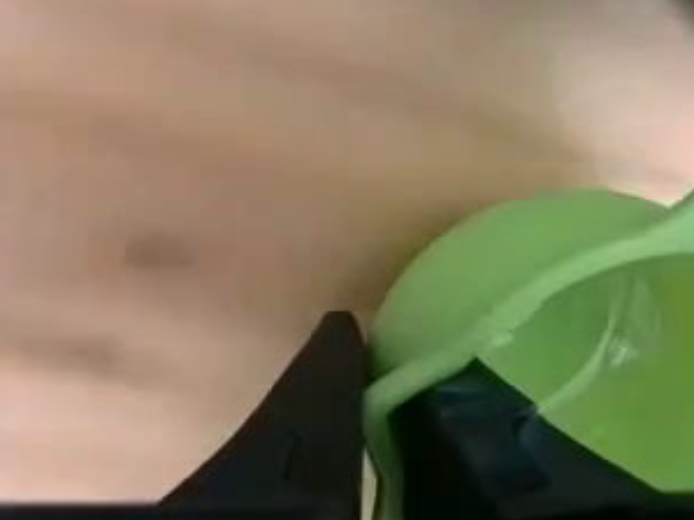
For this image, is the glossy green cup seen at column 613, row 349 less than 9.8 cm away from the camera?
no
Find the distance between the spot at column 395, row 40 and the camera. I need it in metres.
~0.105 m
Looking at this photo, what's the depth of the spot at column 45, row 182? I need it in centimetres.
~10.1 cm
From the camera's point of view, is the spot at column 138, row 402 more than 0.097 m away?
yes
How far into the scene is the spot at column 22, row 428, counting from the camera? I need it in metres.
~0.119 m
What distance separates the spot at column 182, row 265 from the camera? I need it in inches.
~4.4 in
